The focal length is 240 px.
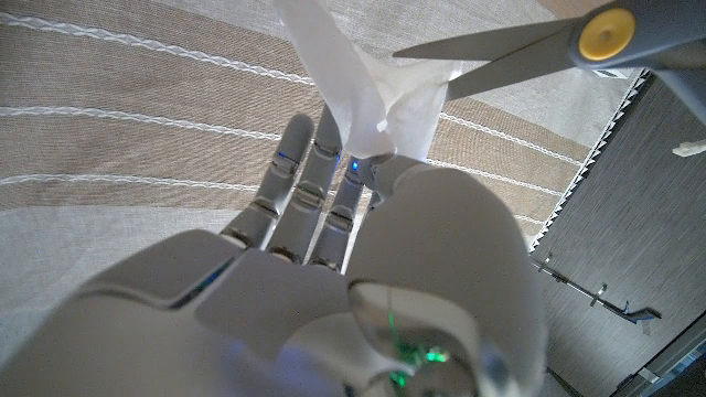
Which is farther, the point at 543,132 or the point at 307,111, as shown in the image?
the point at 543,132

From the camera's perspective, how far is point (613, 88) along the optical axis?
0.704 meters

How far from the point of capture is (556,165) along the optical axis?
0.771m

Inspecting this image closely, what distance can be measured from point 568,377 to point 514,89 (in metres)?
1.889

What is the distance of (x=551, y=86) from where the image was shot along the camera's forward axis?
0.633m

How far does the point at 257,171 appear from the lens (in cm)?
44.7

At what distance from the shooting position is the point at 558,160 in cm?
76.3

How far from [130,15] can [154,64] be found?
2.00 inches

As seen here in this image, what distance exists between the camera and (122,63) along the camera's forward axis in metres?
0.326

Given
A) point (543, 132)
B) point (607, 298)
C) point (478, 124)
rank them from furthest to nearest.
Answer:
1. point (607, 298)
2. point (543, 132)
3. point (478, 124)

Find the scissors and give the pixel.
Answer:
(553, 50)

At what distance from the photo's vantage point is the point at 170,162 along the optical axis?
0.393 meters

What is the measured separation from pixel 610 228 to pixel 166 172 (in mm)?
1719

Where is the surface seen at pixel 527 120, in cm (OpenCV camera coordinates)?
(45.6, -21.4, 65.8)

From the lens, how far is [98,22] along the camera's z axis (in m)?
0.304

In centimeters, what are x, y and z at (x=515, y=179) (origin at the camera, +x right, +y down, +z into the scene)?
(47.7, -7.7, 74.0)

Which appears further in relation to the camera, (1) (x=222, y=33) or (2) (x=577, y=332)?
(2) (x=577, y=332)

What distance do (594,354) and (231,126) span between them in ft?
6.796
